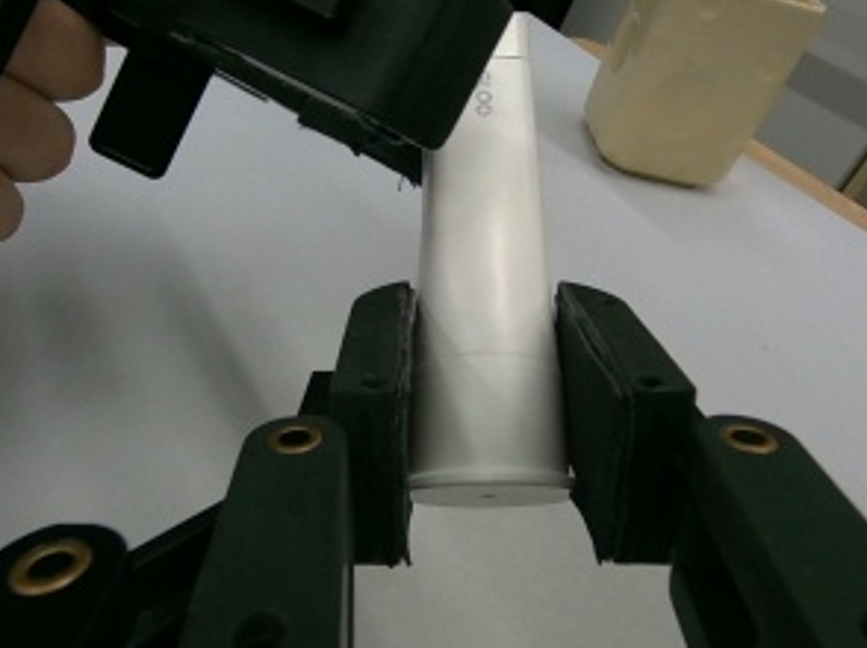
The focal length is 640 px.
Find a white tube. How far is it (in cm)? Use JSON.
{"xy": [488, 434], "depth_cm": 7.7}
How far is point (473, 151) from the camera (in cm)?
9.8
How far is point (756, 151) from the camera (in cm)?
48.5
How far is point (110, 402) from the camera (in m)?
0.185
